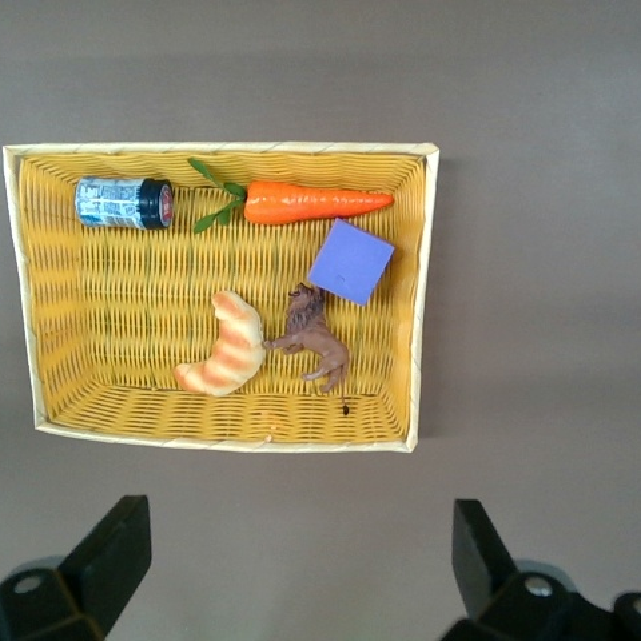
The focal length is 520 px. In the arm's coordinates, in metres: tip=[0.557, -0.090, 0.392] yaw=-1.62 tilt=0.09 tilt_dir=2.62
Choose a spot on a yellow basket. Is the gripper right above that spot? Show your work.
Yellow basket: at (31, 307)
Where the gripper would land: (341, 309)
Offset right in the picture ≈ -0.297 m
Offset up in the picture ≈ 0.014 m
Picture right, in the arm's axes = (cos(yaw), sin(yaw)) = (cos(-1.62), sin(-1.62)) = (-0.049, -0.999)
Picture up, in the arm's axes = (-sin(yaw), cos(yaw)) = (0.999, -0.049)
Move = offset right × picture right + offset up × picture up = -0.297 × (-0.049, -0.999) + 0.014 × (0.999, -0.049) = (0.029, 0.296) m
New position = tip + move = (0.557, -0.090) + (0.029, 0.296) = (0.586, 0.206) m
Distance to move = √(0.029² + 0.296²) = 0.297 m
Lined up (within 0.02 m)? 0.297 ≥ 0.02, so no
